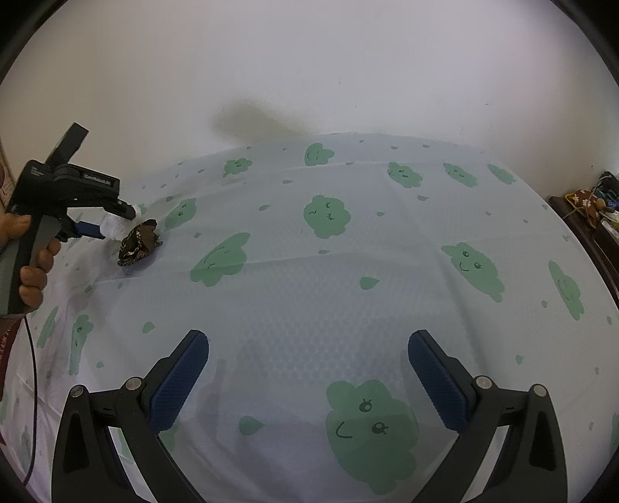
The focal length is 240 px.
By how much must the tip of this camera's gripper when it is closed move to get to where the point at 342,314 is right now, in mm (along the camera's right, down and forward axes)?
(21, -2, 19)

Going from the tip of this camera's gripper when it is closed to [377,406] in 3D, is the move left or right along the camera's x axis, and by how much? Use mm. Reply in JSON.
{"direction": "right", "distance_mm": 36}

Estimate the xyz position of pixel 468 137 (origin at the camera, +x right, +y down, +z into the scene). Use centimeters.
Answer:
(32.2, -24.6, 34.8)

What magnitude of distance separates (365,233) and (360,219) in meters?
0.020

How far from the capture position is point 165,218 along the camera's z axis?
26.4cm

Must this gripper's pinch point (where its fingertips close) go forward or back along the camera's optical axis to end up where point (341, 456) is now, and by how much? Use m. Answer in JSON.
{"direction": "back", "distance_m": 0.041}

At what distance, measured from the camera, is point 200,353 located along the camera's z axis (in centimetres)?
10.0

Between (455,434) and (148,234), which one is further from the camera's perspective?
(148,234)

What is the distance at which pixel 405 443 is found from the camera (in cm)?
8.8

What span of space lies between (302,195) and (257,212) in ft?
0.171

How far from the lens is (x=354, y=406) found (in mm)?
108

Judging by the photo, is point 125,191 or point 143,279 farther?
point 125,191

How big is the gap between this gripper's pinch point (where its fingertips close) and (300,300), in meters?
0.032

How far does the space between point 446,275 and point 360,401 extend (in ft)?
0.366

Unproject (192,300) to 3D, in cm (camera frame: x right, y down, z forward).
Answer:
(-8.9, 3.1, 16.8)

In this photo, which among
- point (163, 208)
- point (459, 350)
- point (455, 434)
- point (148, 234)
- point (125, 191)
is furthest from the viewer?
point (125, 191)

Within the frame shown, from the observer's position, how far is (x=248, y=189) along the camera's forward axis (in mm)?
277

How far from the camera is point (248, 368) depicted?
0.129 m

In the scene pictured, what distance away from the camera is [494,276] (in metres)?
0.150

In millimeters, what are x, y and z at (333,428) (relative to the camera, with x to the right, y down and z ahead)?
(13, 86, 100)

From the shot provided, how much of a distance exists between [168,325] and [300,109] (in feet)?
1.223

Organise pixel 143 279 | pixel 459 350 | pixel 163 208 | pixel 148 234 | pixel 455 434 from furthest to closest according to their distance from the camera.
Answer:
pixel 163 208
pixel 148 234
pixel 143 279
pixel 459 350
pixel 455 434

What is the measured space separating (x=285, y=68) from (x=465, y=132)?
355 mm

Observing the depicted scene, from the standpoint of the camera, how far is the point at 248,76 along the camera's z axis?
0.973 feet

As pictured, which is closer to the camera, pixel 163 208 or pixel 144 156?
pixel 163 208

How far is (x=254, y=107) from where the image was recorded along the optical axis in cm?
34.0

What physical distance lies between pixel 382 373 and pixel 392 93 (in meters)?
0.411
